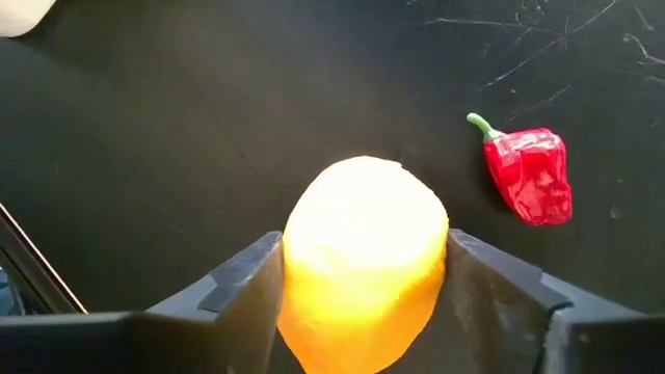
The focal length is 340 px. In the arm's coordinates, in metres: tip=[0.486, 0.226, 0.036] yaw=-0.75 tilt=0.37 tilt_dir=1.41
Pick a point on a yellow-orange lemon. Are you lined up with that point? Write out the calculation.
Yellow-orange lemon: pixel (364, 259)
Where the gripper would land: (371, 244)
Error right in the picture: about 0.000 m
Error up in the picture: about 0.000 m
Picture right, in the arm's axes = (cos(yaw), sin(yaw)) = (cos(-0.75), sin(-0.75)) = (0.732, -0.682)
Picture up, in the arm's axes = (-sin(yaw), cos(yaw)) = (0.682, 0.732)
Move = error right * picture right + error up * picture up = 0.000 * (0.732, -0.682) + 0.000 * (0.682, 0.732) = (0.000, 0.000) m
New position = tip + move = (0.486, 0.226) + (0.000, 0.000) = (0.486, 0.226) m
Distance to move = sqrt(0.000^2 + 0.000^2) = 0.000 m
Lined up (within 0.02 m)? 0.000 < 0.02, so yes
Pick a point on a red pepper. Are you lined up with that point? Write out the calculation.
Red pepper: pixel (532, 174)
Where the gripper would land: (371, 244)
Error right in the picture: about 0.050 m
Error up in the picture: about 0.022 m
Picture right, in the arm's axes = (cos(yaw), sin(yaw)) = (cos(-0.75), sin(-0.75)) = (0.732, -0.682)
Picture up, in the arm's axes = (-sin(yaw), cos(yaw)) = (0.682, 0.732)
Move = error right * picture right + error up * picture up = 0.050 * (0.732, -0.682) + 0.022 * (0.682, 0.732) = (0.052, -0.018) m
New position = tip + move = (0.486, 0.226) + (0.052, -0.018) = (0.538, 0.208) m
Distance to move = sqrt(0.052^2 + (-0.018)^2) = 0.055 m
Lined up (within 0.02 m)? 0.055 >= 0.02, so no
